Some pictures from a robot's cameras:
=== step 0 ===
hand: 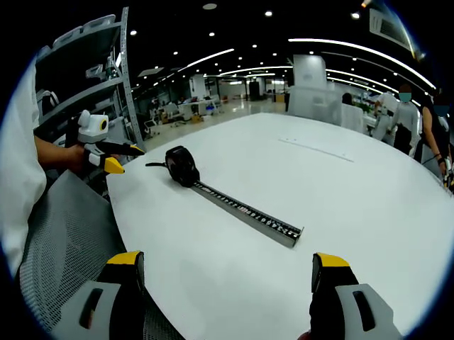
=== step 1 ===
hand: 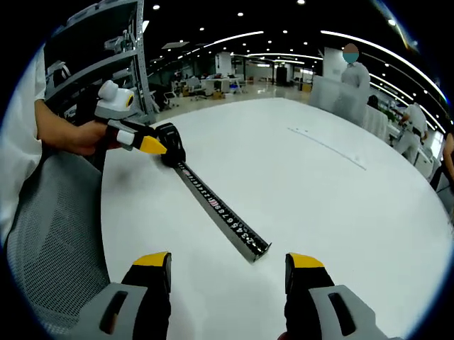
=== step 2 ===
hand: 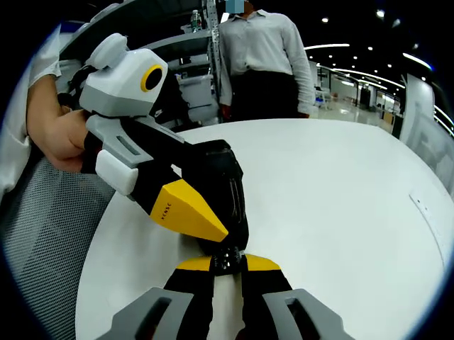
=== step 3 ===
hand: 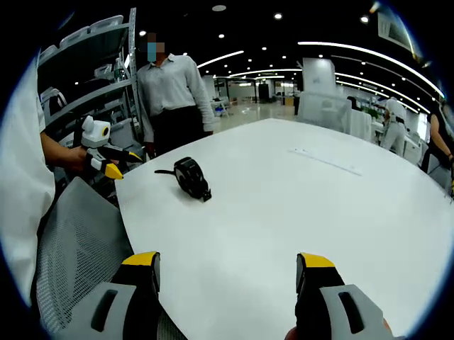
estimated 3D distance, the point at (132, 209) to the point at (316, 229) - 42.5 cm
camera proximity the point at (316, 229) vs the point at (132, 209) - The point at (316, 229)
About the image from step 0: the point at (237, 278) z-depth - 15.5 cm
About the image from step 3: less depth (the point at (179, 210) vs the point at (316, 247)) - The point at (316, 247)
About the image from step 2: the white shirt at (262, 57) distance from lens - 49.2 cm
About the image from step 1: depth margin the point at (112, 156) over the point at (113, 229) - 21.2 cm
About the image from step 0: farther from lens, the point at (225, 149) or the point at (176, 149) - The point at (225, 149)
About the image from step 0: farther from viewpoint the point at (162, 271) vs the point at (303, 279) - The point at (162, 271)
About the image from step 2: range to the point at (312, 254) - 12.4 cm
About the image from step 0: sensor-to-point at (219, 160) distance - 41.7 cm
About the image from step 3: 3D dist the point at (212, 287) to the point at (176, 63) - 102.4 cm
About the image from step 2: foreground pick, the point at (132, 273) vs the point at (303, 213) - The point at (132, 273)
